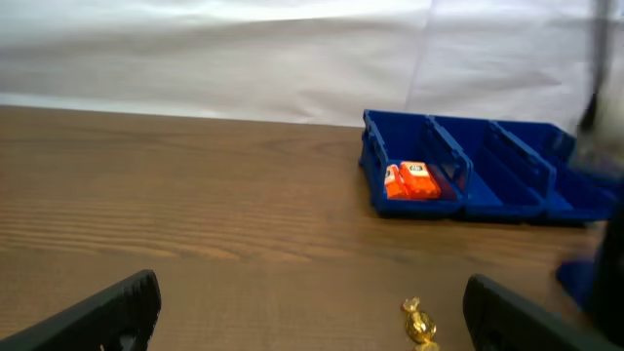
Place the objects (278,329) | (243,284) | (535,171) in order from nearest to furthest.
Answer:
(278,329), (243,284), (535,171)

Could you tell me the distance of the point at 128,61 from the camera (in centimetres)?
54.0

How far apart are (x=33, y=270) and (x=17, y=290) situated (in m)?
0.022

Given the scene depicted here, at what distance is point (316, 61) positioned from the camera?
54.0 centimetres

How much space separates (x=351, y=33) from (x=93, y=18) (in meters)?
0.420

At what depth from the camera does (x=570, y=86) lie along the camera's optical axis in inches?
22.54

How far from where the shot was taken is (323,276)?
30.6 centimetres

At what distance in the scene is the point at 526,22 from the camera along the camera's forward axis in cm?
51.2

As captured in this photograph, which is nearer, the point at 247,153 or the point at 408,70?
the point at 247,153

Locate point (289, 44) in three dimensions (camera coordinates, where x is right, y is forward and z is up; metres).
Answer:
(-0.027, 0.526, 0.220)

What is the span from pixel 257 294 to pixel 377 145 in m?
0.225

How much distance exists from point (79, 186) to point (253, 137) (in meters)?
0.261

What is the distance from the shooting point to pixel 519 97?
58.1 cm

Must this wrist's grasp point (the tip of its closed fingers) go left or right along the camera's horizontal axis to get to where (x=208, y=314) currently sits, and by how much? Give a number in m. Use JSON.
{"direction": "left", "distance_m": 0.081}

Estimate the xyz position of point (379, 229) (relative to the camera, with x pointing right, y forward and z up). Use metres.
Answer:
(0.088, 0.371, -0.062)

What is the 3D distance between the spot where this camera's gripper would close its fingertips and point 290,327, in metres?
0.185

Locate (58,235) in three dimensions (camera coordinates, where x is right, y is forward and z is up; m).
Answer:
(-0.256, 0.324, -0.061)

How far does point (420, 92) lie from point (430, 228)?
29.5cm

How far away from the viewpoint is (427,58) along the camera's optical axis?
539 millimetres

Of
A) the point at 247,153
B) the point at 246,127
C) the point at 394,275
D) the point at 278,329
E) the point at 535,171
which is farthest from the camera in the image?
the point at 246,127

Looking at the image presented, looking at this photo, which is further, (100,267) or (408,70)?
(408,70)

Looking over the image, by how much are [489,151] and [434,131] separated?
4.17 inches

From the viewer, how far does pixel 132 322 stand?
8.8 cm

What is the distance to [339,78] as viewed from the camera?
1.825 ft

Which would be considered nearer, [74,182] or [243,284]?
[243,284]

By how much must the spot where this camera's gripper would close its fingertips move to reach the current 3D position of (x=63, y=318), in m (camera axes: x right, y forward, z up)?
(-0.054, -0.027, 0.004)

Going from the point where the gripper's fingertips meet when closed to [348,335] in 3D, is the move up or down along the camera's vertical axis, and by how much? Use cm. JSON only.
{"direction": "down", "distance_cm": 9.5}
